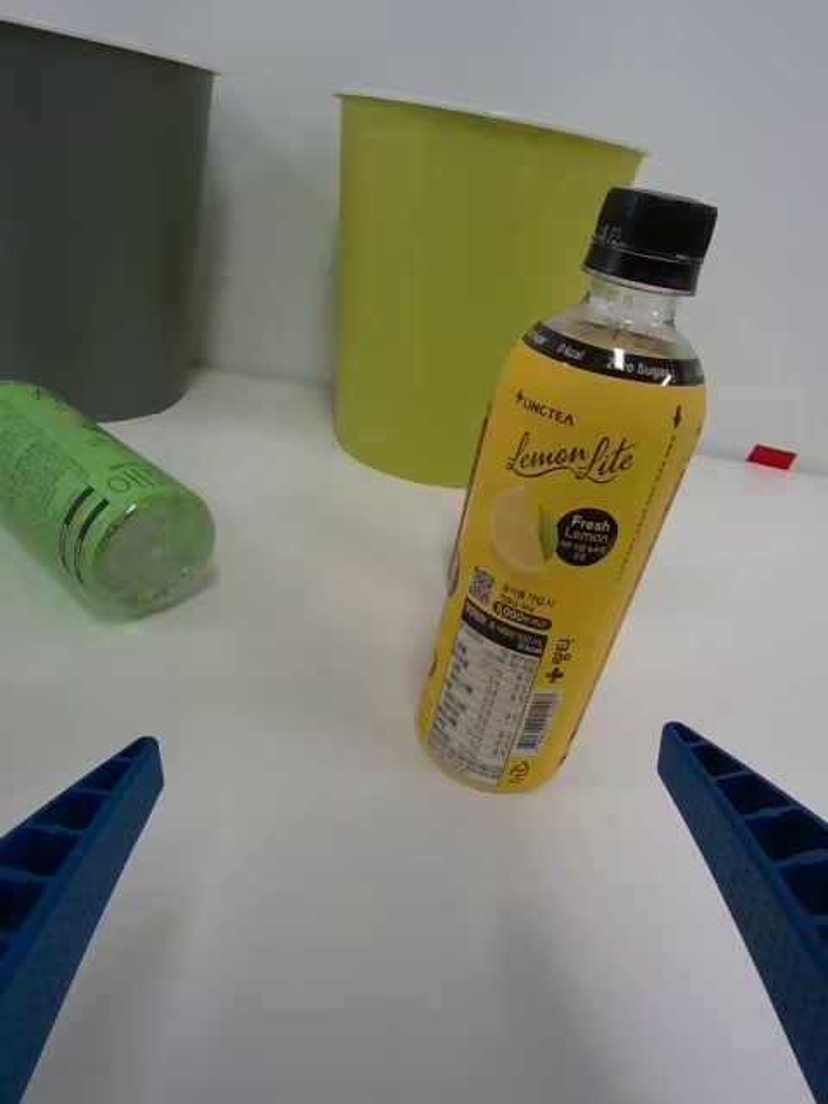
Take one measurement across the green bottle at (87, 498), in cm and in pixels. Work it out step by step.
Real size ≈ 6.1 cm
Edge pixels: (46, 557), (125, 446)
Size in pixels = √((125 − 46)² + (557 − 446)²) = 136 px
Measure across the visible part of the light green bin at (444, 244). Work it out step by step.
Real size ≈ 22.5 cm
Edge pixels: (425, 482), (494, 116)
Size in pixels = √((494 − 425)² + (482 − 116)²) = 372 px
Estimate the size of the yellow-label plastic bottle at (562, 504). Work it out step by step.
Real size ≈ 20.3 cm
Edge pixels: (460, 779), (678, 197)
Size in pixels = √((678 − 460)² + (779 − 197)²) = 621 px
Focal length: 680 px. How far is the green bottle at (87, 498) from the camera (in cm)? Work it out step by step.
Distance = focal length × real size / size in pixels = 680 × 6.1 / 136 = 30.5 cm
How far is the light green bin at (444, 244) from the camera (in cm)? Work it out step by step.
Distance = focal length × real size / size in pixels = 680 × 22.5 / 372 = 41.1 cm
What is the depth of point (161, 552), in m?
0.30
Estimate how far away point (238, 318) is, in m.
0.60
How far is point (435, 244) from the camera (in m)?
0.40
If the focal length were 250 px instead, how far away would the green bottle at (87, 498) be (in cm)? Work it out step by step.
Distance = focal length × real size / size in pixels = 250 × 6.1 / 136 = 11.2 cm
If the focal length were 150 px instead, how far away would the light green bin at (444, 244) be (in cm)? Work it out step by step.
Distance = focal length × real size / size in pixels = 150 × 22.5 / 372 = 9.1 cm
